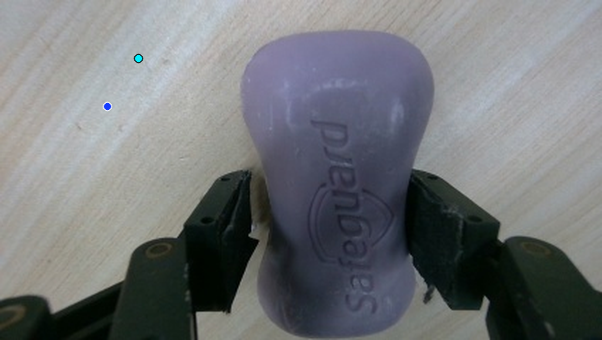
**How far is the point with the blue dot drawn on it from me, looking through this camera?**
It's 10.1 centimetres away.

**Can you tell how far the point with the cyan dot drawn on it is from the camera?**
Approximately 9.7 centimetres.

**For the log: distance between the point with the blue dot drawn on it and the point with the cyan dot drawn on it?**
It comes to 1.9 centimetres.

